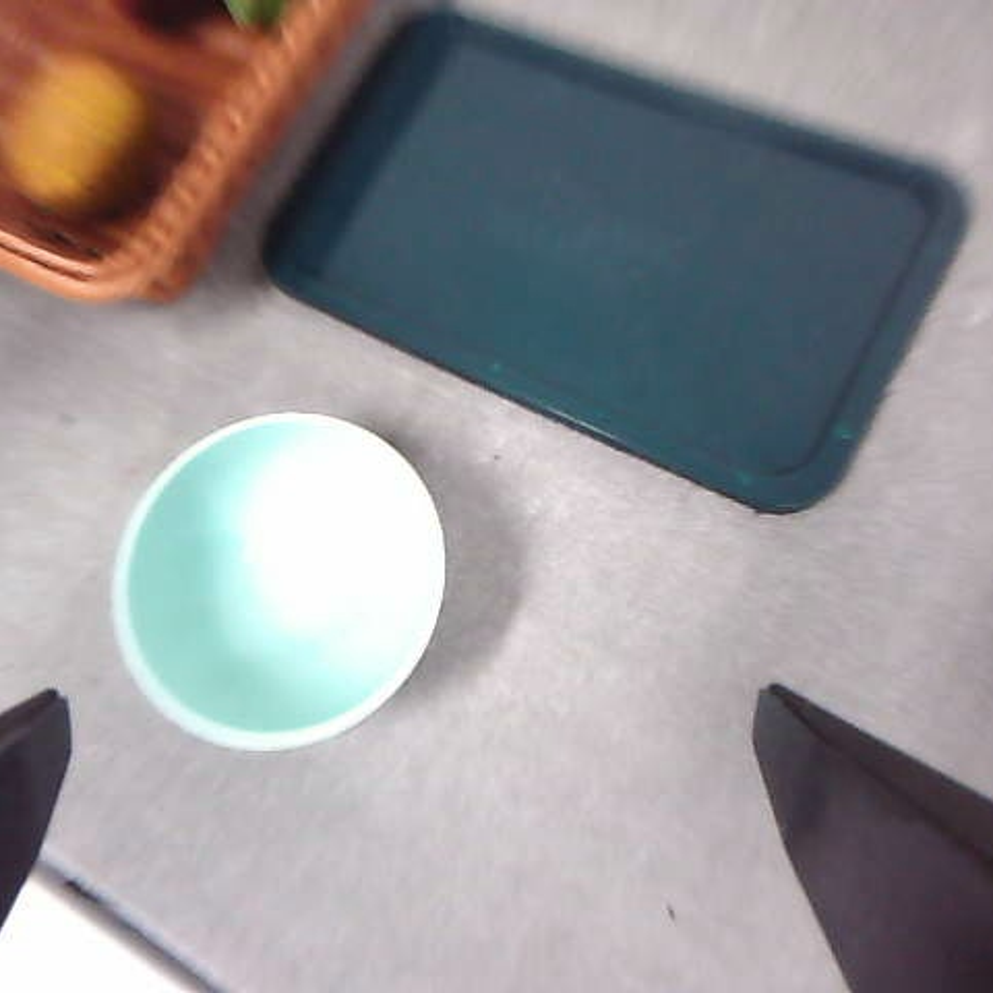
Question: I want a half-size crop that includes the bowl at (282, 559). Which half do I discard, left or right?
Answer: Right.

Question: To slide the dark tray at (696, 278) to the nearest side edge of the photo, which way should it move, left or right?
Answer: Right.

